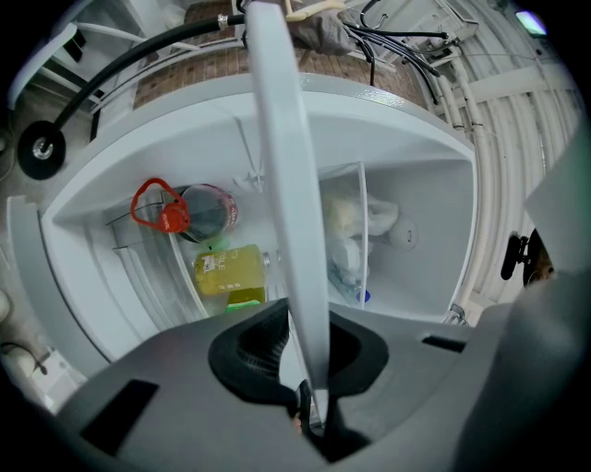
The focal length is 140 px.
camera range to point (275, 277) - 0.559 meters.
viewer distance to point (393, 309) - 0.344 meters.
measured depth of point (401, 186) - 0.359 meters.
